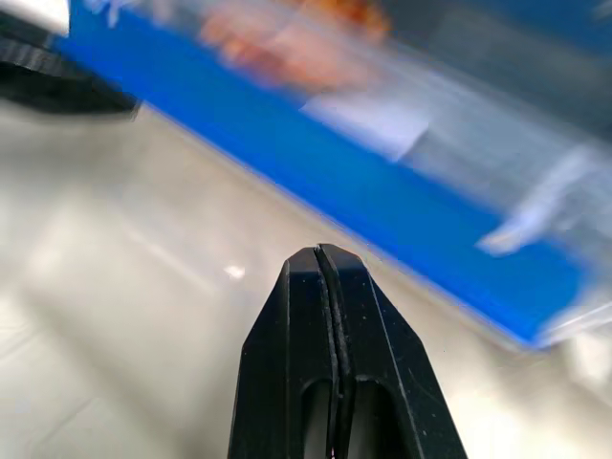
(1) How far does the spot at pixel [386, 300] lie from the point of view of this shot?
(A) 72 millimetres
(B) 37 millimetres
Solution: (A)
(2) What's the camera depth reading for the spot at pixel [334, 308]?
(A) 124 millimetres
(B) 68 millimetres
Solution: (B)
(3) Tell me the distance from the camera to the spot at pixel [359, 329].
(A) 100 millimetres
(B) 245 millimetres
(C) 64 millimetres
(D) 157 millimetres
Solution: (C)
(4) What is the depth value of the spot at pixel [287, 281]?
(A) 27 millimetres
(B) 44 millimetres
(C) 73 millimetres
(D) 16 millimetres
Solution: (C)
(5) Tell me the distance from the viewpoint to the spot at pixel [383, 310].
(A) 69 millimetres
(B) 41 millimetres
(C) 118 millimetres
Solution: (A)
(6) Given 35 millimetres, is the spot at pixel [343, 304] nearer the camera than that?
(A) No
(B) Yes
Solution: (A)
(7) What's the camera depth reading for the spot at pixel [426, 378]?
(A) 88 millimetres
(B) 131 millimetres
(C) 59 millimetres
Solution: (C)
